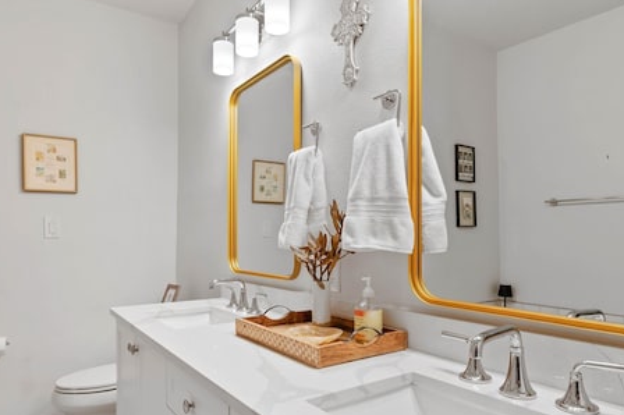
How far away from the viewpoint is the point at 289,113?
5.66 feet

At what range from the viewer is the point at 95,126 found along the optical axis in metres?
2.51

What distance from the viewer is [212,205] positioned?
7.54ft

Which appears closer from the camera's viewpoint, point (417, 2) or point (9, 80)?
point (417, 2)

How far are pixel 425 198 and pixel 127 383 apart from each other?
1289 mm

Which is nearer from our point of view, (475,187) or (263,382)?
(263,382)

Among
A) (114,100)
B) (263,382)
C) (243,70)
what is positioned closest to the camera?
(263,382)

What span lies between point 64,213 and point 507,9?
2294mm

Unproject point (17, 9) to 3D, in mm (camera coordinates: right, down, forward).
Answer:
(-1544, -1036, 2327)

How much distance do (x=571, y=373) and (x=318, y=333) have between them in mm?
639

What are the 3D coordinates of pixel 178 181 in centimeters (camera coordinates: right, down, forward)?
(-83, -16, 276)

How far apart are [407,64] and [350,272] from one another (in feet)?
2.08

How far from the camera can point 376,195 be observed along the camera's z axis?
121 cm

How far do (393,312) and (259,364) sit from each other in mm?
414

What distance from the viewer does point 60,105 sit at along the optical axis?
241 centimetres

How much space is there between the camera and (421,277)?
3.90 feet

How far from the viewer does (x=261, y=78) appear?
193 centimetres

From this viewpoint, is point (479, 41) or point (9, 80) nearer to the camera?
point (479, 41)

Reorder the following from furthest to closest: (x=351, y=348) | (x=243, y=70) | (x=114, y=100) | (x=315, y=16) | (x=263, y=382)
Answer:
1. (x=114, y=100)
2. (x=243, y=70)
3. (x=315, y=16)
4. (x=351, y=348)
5. (x=263, y=382)

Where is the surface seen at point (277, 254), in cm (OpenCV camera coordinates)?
(-14, 19, 177)

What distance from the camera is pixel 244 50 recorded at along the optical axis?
1890 mm

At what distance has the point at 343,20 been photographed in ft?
4.75

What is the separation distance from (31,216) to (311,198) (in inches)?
66.0
